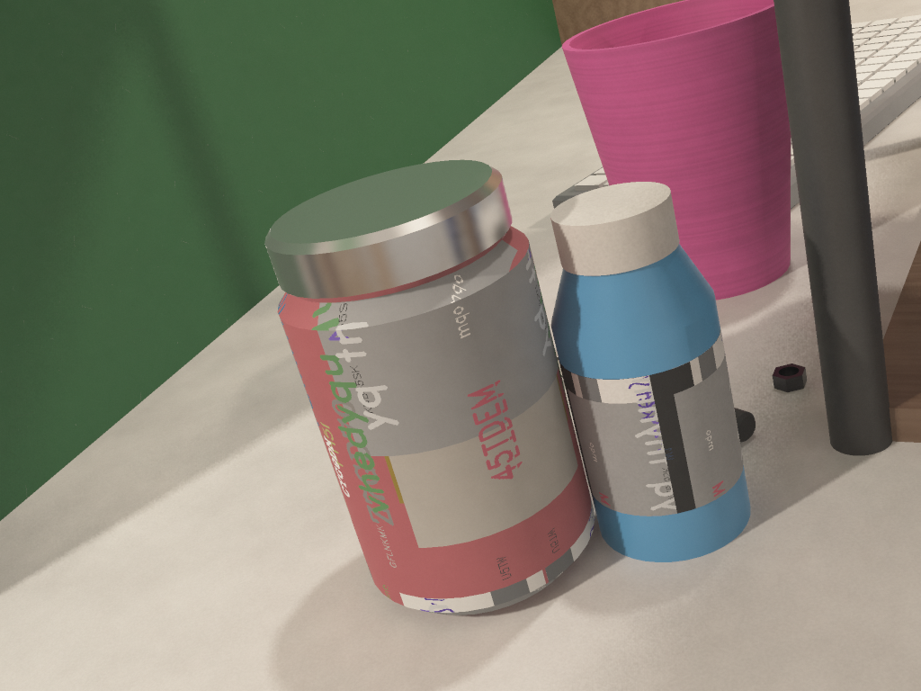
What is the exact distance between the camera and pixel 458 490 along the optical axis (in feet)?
0.81

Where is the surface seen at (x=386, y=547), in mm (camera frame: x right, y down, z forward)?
(-19, 52, 263)

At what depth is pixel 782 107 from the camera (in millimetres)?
386

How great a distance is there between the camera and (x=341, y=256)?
22.7 cm

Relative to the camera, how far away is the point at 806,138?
0.26 metres

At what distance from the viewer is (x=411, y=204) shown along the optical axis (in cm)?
24.0

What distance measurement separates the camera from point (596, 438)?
0.26 metres

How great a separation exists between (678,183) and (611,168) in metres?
0.03

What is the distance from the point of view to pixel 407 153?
75.0 cm

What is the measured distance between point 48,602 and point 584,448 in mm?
187

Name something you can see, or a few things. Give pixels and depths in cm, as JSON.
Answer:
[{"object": "nut", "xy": [790, 378], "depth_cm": 33.0}, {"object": "bottle", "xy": [647, 377], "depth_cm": 24.6}]

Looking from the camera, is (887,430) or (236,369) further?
(236,369)

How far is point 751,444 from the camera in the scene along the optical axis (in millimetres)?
310

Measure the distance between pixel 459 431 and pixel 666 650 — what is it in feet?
0.23

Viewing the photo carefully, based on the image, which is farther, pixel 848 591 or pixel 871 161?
pixel 871 161

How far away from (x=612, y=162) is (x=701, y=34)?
0.06 metres

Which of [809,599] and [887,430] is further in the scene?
[887,430]

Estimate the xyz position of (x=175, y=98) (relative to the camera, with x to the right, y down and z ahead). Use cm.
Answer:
(-14.4, -12.5, 51.2)
